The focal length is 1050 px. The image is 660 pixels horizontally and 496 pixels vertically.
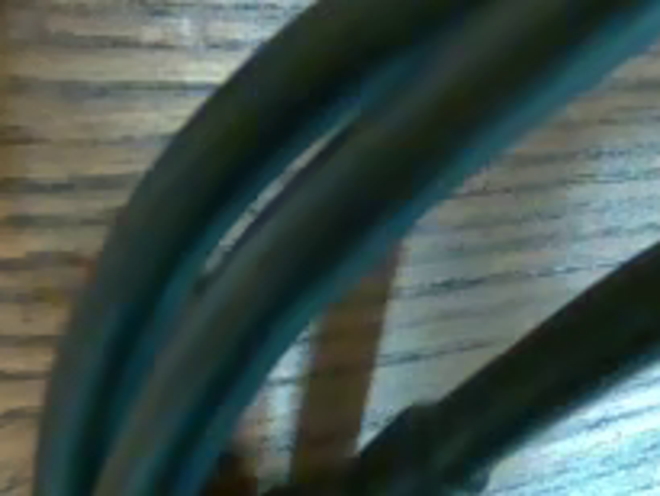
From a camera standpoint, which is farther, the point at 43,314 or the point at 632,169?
the point at 632,169

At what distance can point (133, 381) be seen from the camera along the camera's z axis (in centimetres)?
7.2

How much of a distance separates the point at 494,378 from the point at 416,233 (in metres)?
0.014

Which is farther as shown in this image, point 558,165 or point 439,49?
point 558,165

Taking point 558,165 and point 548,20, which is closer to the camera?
point 548,20

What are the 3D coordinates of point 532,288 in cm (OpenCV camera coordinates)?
(1.8, 0.4, 9.3)

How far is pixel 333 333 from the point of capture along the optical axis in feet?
0.273

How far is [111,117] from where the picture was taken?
6.9 centimetres

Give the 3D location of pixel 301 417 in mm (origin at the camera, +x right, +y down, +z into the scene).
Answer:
(-2, 14, 85)

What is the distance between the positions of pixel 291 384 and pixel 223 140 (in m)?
0.022

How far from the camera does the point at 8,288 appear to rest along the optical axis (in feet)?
0.228

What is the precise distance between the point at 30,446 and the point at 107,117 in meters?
0.024

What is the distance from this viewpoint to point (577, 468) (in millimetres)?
105

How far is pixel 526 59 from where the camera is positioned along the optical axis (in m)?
0.066

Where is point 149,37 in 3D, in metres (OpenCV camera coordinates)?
(-0.012, -0.014, 0.069)

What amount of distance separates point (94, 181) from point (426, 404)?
35 millimetres

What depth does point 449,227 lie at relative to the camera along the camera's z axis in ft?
0.282

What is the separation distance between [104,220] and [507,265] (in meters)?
0.036

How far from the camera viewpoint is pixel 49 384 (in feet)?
0.239

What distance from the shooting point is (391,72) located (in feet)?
0.228
